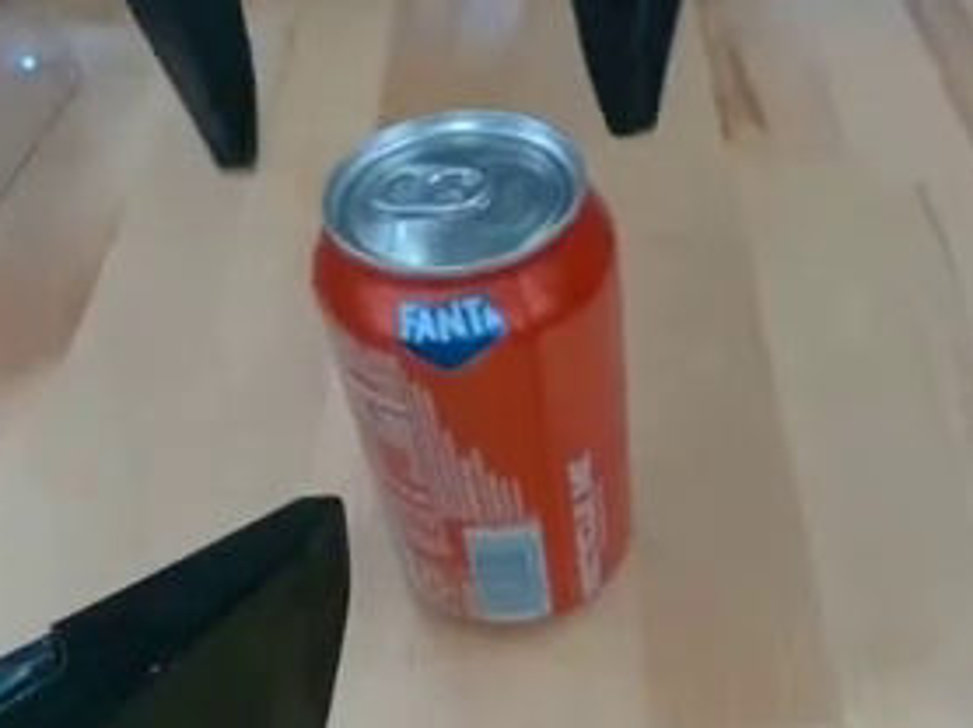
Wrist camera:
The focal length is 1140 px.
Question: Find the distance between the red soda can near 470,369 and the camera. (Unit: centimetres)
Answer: I'd estimate 22.6 centimetres.

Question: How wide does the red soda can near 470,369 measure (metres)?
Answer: roughly 0.060 metres

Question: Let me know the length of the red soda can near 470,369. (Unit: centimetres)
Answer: Roughly 12.5 centimetres.

